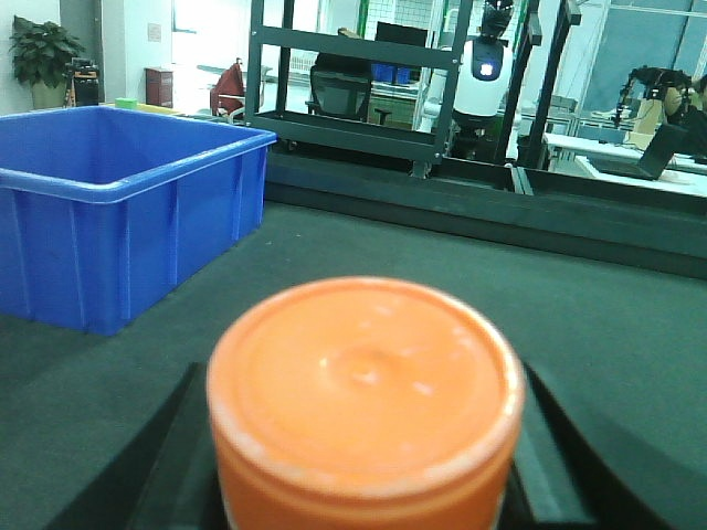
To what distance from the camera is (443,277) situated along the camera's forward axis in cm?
86.4

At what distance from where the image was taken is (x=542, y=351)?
680mm

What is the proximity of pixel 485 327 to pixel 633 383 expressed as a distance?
634mm

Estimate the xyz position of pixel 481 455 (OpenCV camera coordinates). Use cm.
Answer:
(1.7, 2.8, 7.2)

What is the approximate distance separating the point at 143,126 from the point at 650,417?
0.901m

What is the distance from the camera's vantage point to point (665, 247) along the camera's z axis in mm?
981

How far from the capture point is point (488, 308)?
2.547ft

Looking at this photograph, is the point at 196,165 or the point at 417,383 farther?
the point at 196,165

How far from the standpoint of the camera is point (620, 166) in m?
2.304

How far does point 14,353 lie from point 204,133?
52.2cm

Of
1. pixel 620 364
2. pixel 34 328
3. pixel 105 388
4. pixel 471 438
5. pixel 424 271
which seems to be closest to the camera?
pixel 471 438

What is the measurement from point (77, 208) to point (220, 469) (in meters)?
0.529

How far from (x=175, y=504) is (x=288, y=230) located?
3.027ft

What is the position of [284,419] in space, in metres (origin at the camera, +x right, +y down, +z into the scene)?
(-0.010, 0.025, 0.077)

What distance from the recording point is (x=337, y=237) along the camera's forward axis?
98.1 cm

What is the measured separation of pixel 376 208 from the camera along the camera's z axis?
3.583ft

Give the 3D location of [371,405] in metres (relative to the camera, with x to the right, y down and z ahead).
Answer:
(0.003, 0.023, 0.080)

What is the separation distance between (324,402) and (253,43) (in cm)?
197.3

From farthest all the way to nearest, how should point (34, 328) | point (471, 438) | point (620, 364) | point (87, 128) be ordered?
point (87, 128) > point (620, 364) > point (34, 328) > point (471, 438)

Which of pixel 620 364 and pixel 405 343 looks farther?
pixel 620 364

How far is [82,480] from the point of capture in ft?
1.366

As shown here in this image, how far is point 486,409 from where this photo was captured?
0.079m

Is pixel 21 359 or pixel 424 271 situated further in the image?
pixel 424 271
